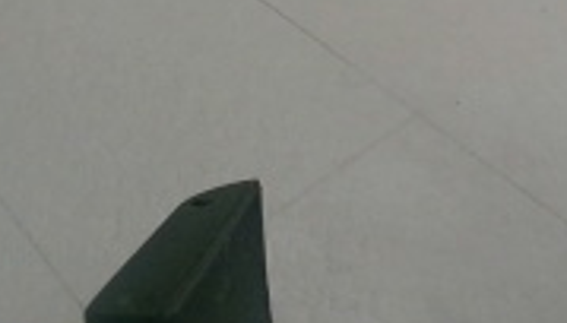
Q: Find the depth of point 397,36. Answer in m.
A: Maybe 0.204 meters.
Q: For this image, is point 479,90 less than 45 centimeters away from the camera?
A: Yes.
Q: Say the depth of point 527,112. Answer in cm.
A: About 17.8 centimeters from the camera.
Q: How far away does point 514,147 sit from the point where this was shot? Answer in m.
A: It's roughly 0.171 meters from the lens.
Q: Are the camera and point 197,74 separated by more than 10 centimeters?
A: Yes.
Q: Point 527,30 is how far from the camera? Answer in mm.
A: 200 millimeters from the camera.
